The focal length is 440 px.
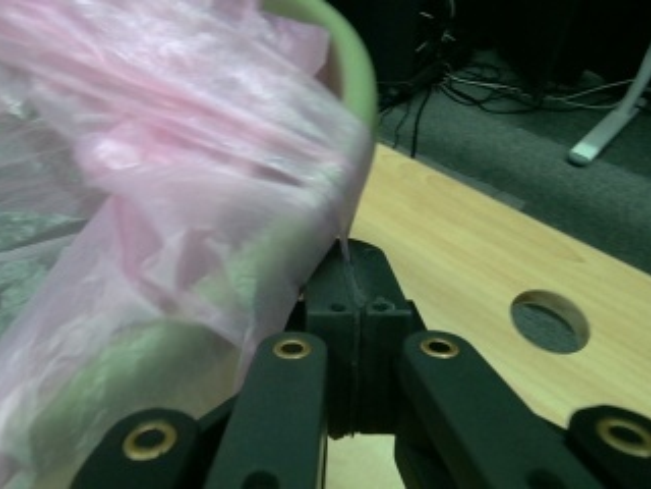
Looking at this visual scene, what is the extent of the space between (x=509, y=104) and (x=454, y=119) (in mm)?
244

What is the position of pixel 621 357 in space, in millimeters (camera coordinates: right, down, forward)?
(184, 70, 283)

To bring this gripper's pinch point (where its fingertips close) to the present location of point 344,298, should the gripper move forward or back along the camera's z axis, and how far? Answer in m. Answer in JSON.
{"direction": "back", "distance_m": 0.027}

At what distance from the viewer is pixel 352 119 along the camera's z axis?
121 millimetres

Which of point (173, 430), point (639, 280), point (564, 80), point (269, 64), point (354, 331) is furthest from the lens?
point (564, 80)

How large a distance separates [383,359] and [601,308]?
28.9 centimetres

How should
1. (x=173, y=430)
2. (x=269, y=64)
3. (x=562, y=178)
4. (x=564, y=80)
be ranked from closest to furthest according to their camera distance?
1. (x=173, y=430)
2. (x=269, y=64)
3. (x=562, y=178)
4. (x=564, y=80)

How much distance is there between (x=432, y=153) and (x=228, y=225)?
1.48m

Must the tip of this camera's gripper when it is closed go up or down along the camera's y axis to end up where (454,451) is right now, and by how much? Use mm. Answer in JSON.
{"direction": "down", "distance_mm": 19}

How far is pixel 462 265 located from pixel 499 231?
0.05 metres

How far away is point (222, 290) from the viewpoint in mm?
88

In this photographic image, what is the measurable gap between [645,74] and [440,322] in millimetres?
1659

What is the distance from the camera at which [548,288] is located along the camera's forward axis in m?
0.32

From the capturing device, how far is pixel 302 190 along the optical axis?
104 mm

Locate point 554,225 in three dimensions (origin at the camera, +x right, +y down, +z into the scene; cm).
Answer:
(64.9, -5.5, 128.4)

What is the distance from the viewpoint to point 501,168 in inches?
57.10

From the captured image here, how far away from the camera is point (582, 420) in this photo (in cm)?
5.9

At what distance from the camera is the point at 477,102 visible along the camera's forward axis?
169.9cm

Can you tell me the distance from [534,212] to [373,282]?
1.37 metres

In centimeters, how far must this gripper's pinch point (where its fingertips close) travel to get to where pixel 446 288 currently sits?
22.0

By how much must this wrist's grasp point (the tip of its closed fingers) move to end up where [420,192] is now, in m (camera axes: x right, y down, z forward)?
(0.077, -0.051, 0.271)

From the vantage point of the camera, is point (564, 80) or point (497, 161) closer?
point (497, 161)

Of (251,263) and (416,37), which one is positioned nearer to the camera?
(251,263)

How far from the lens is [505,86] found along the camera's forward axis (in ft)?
5.70

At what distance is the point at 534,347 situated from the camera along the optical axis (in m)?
0.29

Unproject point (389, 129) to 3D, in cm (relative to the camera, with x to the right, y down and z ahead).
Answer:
(22.6, -40.9, 158.6)

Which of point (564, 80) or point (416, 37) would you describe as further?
point (564, 80)
